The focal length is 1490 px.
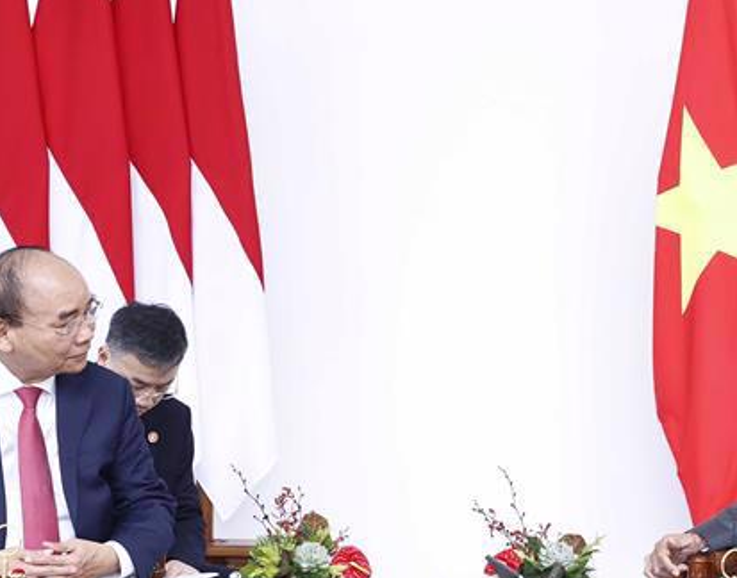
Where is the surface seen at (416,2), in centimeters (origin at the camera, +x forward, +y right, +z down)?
(511, 16, -98)

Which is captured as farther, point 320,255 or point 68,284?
point 320,255

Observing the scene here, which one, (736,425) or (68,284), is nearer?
(68,284)

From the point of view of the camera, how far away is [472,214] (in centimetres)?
507

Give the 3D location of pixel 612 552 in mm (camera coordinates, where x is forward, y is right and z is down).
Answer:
(4960, 818, 881)

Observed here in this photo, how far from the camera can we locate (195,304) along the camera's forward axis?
4751mm

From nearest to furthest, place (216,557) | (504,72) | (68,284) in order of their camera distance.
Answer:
(68,284) → (216,557) → (504,72)

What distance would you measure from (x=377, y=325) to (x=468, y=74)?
0.91m

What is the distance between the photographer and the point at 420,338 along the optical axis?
5088mm

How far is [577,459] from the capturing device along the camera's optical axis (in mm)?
4993

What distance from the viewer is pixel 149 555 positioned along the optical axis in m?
3.22

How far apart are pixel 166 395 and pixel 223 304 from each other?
71 centimetres

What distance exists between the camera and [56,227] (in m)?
4.65

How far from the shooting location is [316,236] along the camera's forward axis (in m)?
5.14

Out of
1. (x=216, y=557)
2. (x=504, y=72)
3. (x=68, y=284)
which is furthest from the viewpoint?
(x=504, y=72)

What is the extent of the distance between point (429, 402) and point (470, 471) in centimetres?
27

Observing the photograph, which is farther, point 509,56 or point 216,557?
point 509,56

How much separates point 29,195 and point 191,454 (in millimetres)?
1071

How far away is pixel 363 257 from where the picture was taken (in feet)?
16.8

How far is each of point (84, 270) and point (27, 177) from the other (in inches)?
12.9

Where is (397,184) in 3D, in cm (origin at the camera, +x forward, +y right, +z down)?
(512, 10, -36)

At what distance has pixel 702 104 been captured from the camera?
455 cm

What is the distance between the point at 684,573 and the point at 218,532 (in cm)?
203
